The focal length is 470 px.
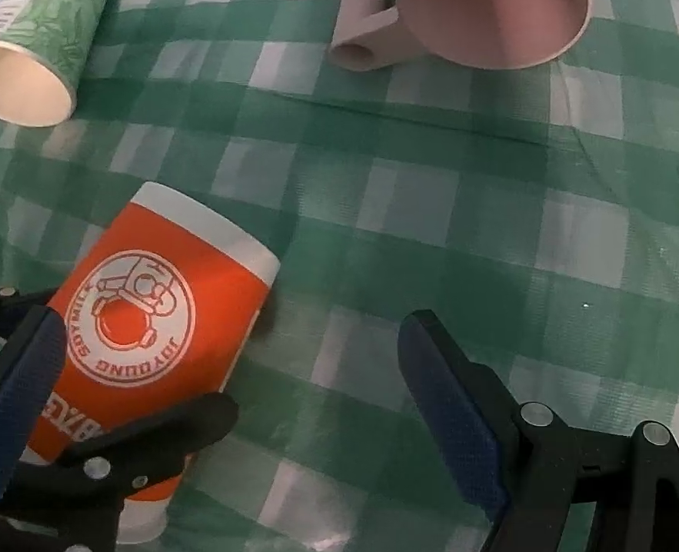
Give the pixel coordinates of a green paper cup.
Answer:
(34,46)

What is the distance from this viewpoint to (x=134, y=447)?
0.361ft

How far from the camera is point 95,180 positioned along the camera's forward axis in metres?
0.226

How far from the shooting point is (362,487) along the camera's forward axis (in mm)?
158

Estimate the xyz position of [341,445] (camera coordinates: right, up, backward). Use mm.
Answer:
(3, -61, -164)

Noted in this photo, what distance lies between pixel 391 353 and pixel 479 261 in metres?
0.044

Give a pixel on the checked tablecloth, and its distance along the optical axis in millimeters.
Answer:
[595,231], 153 millimeters

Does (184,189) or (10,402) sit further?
(184,189)

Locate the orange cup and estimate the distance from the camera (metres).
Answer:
(157, 338), 0.130 metres

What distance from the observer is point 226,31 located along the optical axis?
0.223 m

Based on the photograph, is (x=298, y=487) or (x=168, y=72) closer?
(x=298, y=487)

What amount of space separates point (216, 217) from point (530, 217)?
11.0 cm

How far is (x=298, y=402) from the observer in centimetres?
17.2

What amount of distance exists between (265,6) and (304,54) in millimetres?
46

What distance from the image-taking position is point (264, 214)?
0.634 feet

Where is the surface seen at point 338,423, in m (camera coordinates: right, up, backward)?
(0.002, -0.053, -0.166)

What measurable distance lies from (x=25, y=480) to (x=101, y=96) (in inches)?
9.05

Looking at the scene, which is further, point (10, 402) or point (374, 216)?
point (374, 216)

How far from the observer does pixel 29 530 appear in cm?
8.2

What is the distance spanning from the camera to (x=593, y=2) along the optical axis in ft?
0.546
